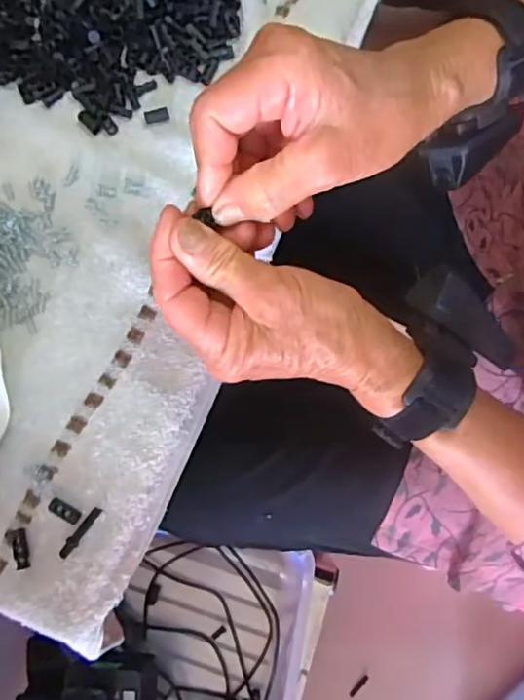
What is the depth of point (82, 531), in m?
0.360
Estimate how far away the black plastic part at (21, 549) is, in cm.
36.0
